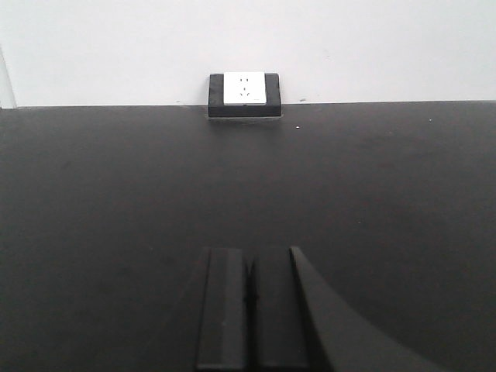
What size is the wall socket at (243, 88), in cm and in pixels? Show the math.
Physical span ≈ 8.5 cm
Endpoints: (223, 88), (265, 88)
Span in the image = 265 - 223 = 42 px
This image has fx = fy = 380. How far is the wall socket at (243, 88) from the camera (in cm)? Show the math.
Distance from the camera = focal length × physical span / span in the image = 380 × 8.5 / 42 = 76.9 cm
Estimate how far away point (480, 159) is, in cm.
57.7
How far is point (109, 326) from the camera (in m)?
0.308
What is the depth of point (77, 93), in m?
0.831
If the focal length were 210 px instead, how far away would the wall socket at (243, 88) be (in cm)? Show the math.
Distance from the camera = focal length × physical span / span in the image = 210 × 8.5 / 42 = 42.5 cm
